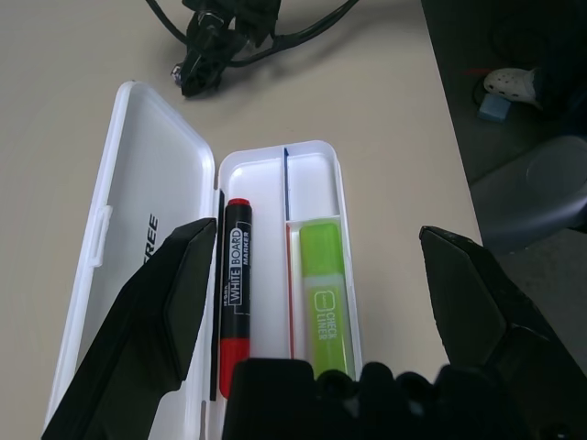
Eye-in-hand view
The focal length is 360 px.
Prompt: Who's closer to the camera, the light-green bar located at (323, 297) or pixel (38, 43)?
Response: light-green bar located at (323, 297)

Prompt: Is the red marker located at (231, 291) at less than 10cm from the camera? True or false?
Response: False

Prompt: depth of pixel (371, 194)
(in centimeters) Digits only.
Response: 25.2

